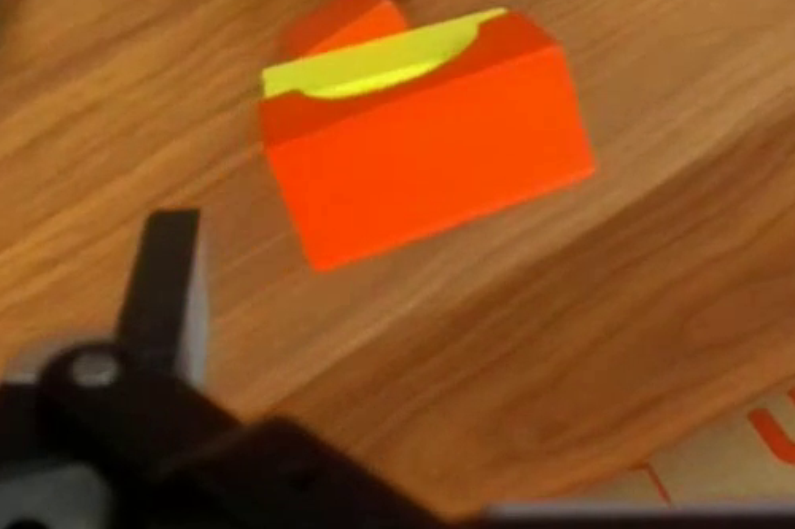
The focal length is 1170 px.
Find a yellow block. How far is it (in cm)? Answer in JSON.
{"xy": [409, 50], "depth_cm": 25.7}
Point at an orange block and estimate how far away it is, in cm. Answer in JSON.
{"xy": [409, 158], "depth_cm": 22.2}
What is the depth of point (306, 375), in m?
0.341
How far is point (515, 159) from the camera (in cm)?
22.2
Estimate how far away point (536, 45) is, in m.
0.223
